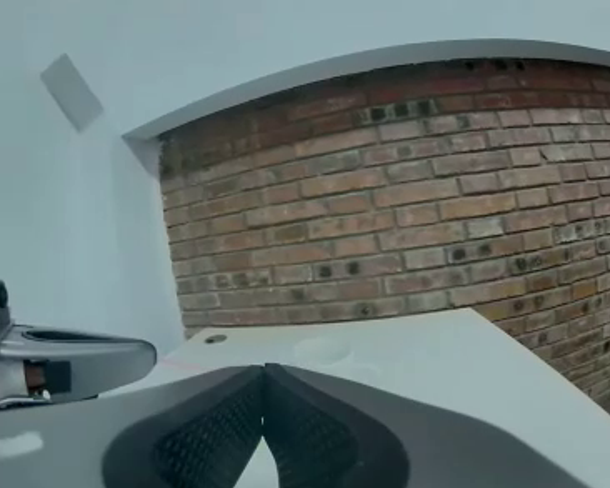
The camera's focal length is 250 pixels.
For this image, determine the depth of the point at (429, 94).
64.6 cm or so.

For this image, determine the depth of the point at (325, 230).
70.9 cm or so.

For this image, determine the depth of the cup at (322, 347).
40.3 cm or so.

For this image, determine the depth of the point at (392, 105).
66.4 cm or so.

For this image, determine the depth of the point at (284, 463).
8.4 cm or so.

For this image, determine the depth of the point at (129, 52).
56.9 cm or so.

